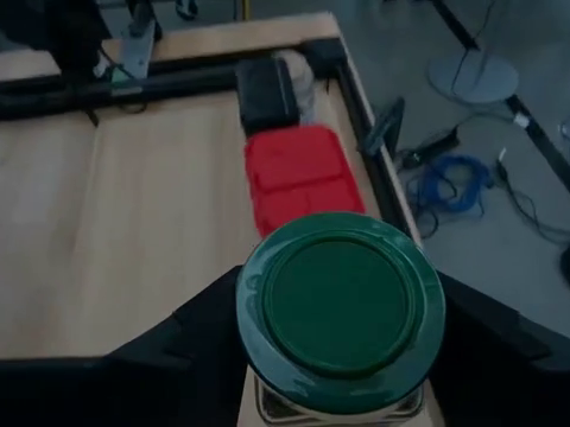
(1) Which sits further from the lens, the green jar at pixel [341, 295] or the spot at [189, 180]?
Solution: The spot at [189, 180], I'd say.
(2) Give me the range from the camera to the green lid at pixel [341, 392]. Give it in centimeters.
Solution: It's about 7.0 centimeters away.
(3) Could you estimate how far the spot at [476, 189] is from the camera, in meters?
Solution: Around 1.356 meters.
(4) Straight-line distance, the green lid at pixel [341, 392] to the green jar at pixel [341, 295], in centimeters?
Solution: approx 1.8 centimeters
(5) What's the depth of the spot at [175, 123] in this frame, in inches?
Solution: Its depth is about 12.8 inches.
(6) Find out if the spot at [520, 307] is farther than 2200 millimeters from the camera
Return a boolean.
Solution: false
